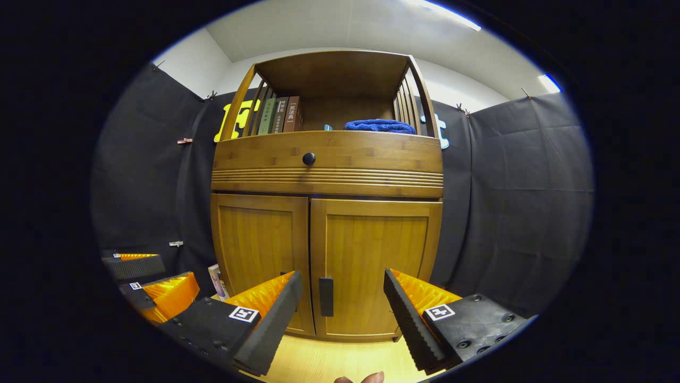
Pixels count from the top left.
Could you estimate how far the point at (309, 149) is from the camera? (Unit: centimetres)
~32.8 cm.
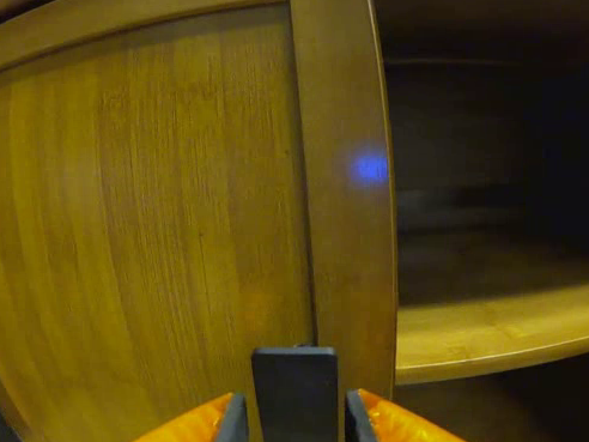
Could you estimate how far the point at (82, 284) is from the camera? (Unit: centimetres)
~16.8 cm.
